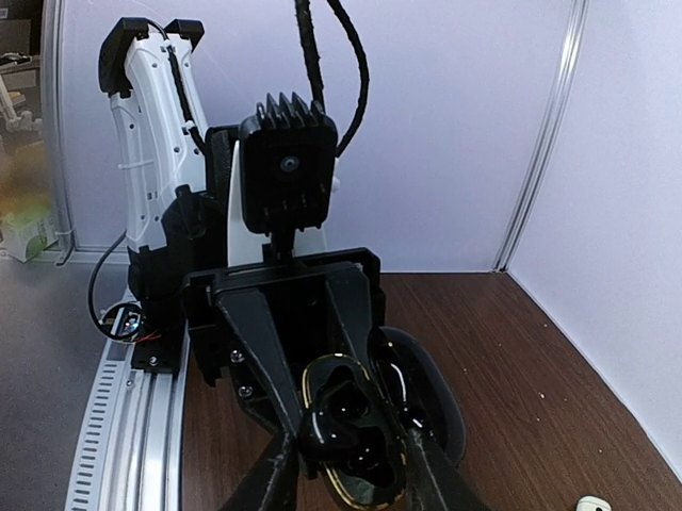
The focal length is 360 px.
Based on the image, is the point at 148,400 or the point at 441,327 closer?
the point at 148,400

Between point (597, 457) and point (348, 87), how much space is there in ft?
2.396

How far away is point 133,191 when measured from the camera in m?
0.366

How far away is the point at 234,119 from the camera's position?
0.573 meters

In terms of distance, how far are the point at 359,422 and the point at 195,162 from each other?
10.08 inches

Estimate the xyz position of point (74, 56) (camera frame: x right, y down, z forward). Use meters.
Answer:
(-0.464, -0.335, 0.430)

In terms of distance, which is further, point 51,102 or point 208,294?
point 51,102

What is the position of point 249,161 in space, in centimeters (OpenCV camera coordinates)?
(-3.4, -3.3, 12.3)

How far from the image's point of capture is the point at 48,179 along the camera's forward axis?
506mm

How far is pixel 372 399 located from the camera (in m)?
0.101

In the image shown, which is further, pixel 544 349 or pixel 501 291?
pixel 501 291

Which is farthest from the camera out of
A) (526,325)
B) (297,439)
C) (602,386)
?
(526,325)

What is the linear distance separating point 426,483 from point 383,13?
25.95 inches

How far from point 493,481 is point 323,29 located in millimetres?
714

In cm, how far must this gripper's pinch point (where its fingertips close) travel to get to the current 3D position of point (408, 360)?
3.1

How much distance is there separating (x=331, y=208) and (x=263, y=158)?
1.935 feet

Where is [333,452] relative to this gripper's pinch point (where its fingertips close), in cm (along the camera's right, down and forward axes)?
(-0.5, -0.2, -0.7)

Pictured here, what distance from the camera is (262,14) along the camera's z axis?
1.606 feet

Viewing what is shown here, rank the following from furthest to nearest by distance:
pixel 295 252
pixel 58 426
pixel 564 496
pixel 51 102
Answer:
pixel 51 102 → pixel 564 496 → pixel 58 426 → pixel 295 252

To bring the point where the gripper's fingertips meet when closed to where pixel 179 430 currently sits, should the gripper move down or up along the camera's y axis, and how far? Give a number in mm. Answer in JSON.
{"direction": "down", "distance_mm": 152}

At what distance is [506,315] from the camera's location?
0.683 m

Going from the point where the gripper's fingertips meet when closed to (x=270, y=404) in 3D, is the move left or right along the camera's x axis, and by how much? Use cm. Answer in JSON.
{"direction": "left", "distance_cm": 3.5}

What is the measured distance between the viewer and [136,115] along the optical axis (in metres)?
0.334

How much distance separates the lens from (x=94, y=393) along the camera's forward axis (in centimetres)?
35.9

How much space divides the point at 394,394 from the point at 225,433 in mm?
353

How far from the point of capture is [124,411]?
35.3 cm

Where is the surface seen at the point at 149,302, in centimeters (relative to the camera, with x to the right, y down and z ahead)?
(-26.7, 6.8, 44.0)
